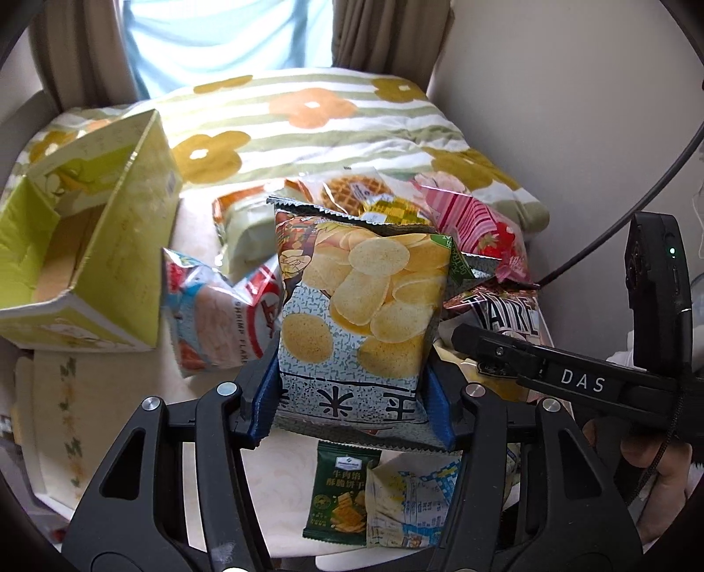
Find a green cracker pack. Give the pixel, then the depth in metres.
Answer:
(343, 493), 0.159 metres

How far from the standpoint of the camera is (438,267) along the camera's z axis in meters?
0.094

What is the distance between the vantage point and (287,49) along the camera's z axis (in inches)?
37.25

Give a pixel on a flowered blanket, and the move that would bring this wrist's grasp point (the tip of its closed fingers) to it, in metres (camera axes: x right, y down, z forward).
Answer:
[308, 119], offset (-0.131, -0.492, 0.586)

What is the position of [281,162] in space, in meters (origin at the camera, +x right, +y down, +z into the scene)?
(-0.170, -0.263, 0.606)

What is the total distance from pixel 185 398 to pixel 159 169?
0.766 feet

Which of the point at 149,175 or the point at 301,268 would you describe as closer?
the point at 301,268

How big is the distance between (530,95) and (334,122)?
639 mm

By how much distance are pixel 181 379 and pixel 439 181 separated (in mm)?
392

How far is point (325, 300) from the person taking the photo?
0.312ft

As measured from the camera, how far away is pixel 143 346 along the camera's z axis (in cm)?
18.4

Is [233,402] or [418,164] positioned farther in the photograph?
[418,164]

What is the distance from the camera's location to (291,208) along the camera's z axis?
11.7cm

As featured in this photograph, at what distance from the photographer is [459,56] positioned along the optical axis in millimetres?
830

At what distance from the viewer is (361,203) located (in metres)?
0.276

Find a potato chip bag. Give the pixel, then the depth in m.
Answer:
(365, 308), 0.093 m

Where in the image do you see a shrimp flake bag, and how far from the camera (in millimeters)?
(220,317), 156 millimeters

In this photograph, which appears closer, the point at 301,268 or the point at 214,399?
the point at 214,399

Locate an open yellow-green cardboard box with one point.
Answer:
(88, 246)

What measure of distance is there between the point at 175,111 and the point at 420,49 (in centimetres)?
109.8

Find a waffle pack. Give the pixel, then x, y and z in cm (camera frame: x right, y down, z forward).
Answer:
(352, 189), at (0.0, -9.0, 28.8)

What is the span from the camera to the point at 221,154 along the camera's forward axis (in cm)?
59.4

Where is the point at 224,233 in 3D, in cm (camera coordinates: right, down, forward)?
(-12.1, -3.6, 23.7)
